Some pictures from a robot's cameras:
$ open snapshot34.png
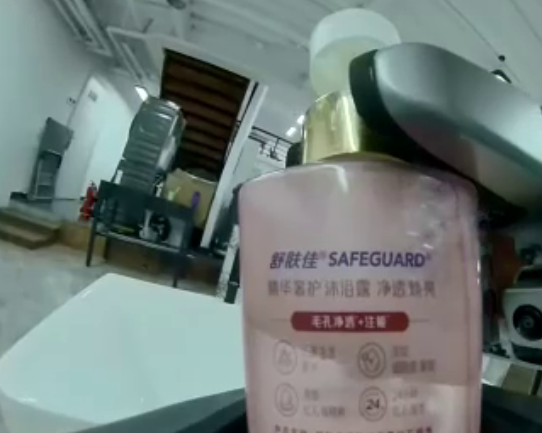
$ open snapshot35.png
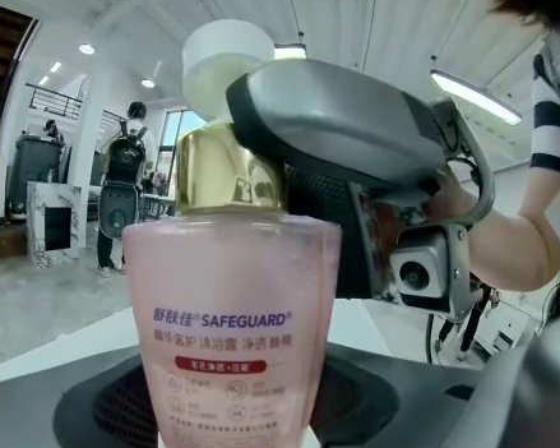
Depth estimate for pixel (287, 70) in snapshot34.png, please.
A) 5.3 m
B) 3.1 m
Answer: B
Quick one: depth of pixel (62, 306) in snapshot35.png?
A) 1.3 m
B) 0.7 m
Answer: B
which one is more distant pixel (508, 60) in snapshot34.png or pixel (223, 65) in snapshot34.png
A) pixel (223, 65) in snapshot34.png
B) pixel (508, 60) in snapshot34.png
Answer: A
